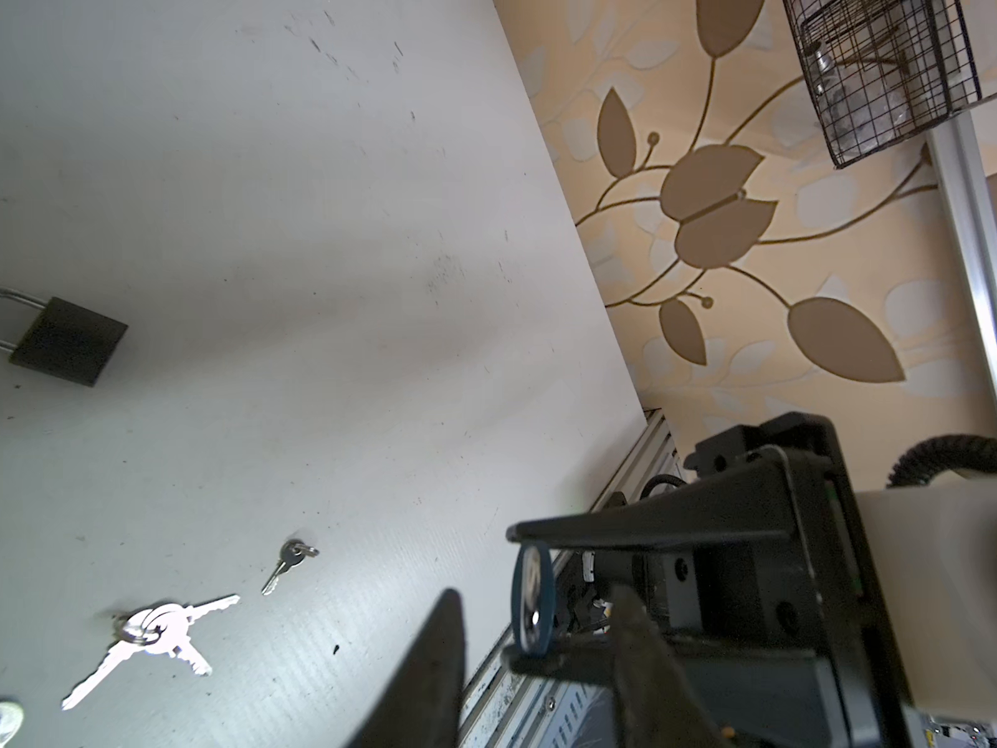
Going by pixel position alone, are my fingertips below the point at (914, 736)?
No
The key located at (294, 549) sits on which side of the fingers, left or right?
Left
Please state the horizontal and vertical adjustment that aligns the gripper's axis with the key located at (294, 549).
14.9 centimeters left and 11.7 centimeters down
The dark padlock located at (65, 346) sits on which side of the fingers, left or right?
Left
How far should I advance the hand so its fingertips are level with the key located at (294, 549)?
Approx. 12.4 centimeters
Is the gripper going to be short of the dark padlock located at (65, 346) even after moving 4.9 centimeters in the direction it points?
Yes
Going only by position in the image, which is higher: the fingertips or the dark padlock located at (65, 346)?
The dark padlock located at (65, 346)
